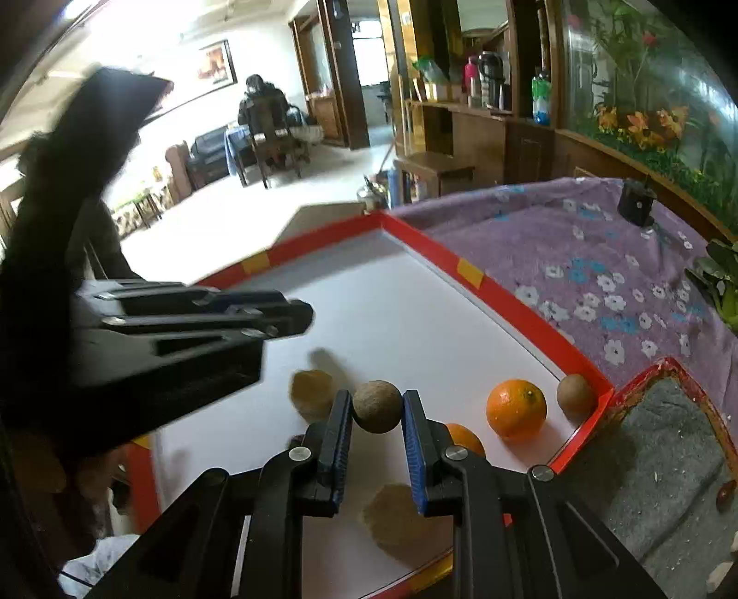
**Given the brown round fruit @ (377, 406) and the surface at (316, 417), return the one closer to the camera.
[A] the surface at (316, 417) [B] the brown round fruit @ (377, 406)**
[B] the brown round fruit @ (377, 406)

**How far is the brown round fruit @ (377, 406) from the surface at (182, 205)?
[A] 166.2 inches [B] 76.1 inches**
[A] 166.2 inches

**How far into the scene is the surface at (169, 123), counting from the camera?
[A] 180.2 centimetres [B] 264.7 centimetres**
[B] 264.7 centimetres

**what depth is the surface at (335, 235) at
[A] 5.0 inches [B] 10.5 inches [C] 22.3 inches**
[B] 10.5 inches

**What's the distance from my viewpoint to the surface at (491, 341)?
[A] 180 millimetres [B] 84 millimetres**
[A] 180 millimetres

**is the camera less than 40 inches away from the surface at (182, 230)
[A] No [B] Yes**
[A] No

